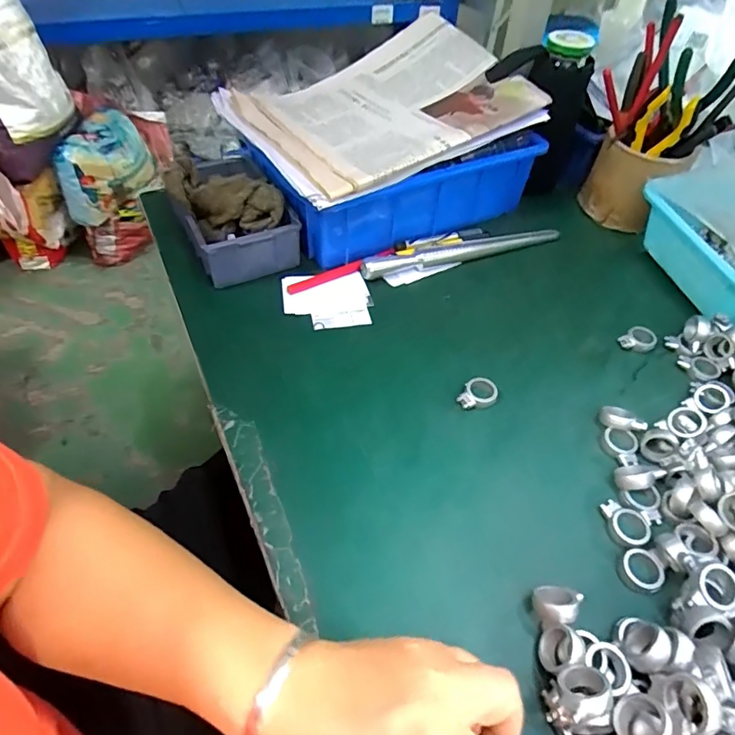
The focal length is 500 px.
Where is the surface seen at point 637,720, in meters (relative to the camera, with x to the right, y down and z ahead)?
(0.134, 0.174, 0.247)

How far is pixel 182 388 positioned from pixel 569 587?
4.042 feet

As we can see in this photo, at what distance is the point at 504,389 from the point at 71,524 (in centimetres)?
31.9

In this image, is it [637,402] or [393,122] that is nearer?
[637,402]

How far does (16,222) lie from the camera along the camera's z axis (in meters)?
1.50

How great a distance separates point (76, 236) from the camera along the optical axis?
5.762 ft

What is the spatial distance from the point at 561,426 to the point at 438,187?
260 millimetres

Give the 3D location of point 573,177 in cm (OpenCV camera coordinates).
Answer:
(25.5, -23.6, 60.6)

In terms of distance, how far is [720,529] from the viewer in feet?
1.05

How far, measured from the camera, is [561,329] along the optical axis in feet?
1.55

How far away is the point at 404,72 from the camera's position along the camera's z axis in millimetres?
551

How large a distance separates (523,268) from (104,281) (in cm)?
155.8

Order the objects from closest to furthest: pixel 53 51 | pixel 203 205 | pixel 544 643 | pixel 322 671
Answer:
1. pixel 322 671
2. pixel 544 643
3. pixel 203 205
4. pixel 53 51

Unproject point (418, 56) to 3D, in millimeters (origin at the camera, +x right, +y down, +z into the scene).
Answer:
(57, -349, 549)

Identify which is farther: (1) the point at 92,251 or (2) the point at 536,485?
(1) the point at 92,251

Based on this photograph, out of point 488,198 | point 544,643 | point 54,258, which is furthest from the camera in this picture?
point 54,258

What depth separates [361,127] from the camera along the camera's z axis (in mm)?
505

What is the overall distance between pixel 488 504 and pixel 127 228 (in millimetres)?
1768

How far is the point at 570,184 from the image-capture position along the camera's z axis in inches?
24.04

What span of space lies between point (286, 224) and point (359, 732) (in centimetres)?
39.1

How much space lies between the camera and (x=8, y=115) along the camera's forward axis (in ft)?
5.42

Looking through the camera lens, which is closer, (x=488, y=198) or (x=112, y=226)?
(x=488, y=198)

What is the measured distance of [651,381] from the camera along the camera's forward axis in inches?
17.21
